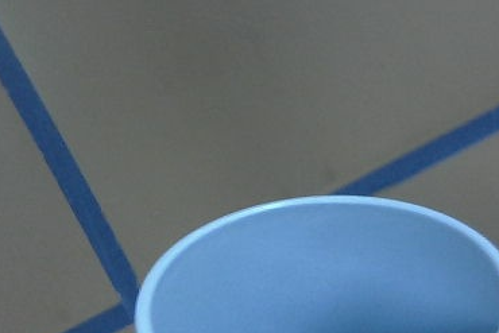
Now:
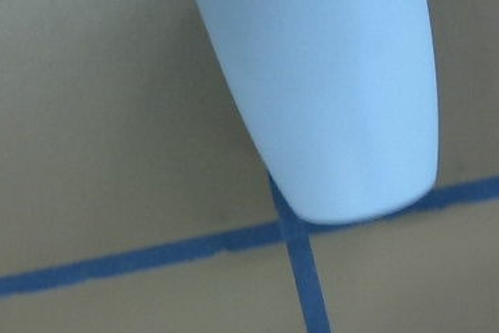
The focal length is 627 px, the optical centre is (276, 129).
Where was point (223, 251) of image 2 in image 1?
out of view
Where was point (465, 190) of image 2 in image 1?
hidden
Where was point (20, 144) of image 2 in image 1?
out of view
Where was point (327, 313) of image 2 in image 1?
out of view
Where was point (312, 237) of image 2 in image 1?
hidden
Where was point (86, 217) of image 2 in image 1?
out of view
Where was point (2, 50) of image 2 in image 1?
out of view
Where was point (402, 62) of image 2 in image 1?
moved
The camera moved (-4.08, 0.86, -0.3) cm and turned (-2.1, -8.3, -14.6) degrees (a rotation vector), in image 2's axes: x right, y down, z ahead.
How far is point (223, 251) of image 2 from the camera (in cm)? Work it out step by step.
Match in image 1: out of view, so can't triangulate
Estimated depth ≈ 27.2 cm
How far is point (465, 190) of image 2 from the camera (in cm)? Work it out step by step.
Match in image 1: hidden, so can't triangulate
Estimated depth ≈ 26.4 cm
